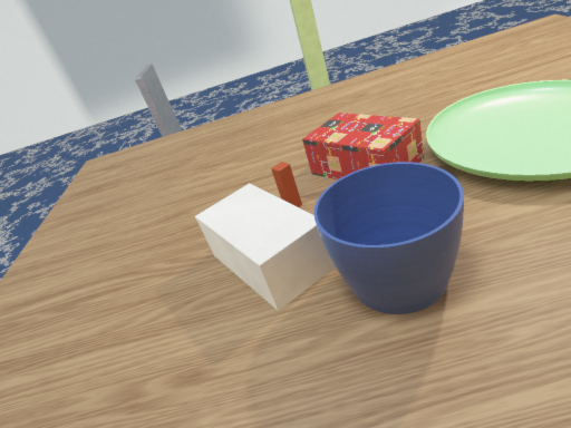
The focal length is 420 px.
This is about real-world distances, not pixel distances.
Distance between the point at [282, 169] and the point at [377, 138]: 13.7 cm
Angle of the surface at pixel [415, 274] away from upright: 9°
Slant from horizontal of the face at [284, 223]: 0°
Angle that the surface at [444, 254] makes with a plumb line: 7°
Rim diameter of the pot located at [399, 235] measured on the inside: 12.8 cm
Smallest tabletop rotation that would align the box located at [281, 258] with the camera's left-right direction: 53°
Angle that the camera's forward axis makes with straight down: 58°
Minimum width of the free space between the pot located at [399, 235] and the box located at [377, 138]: 10.3 cm
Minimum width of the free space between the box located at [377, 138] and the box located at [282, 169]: 7.1 cm
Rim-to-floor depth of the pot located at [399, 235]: 10.0 cm
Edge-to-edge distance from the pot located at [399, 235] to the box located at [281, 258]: 0.9 cm
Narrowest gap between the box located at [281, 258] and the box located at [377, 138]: 12.9 cm
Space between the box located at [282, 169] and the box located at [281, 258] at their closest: 3.8 cm
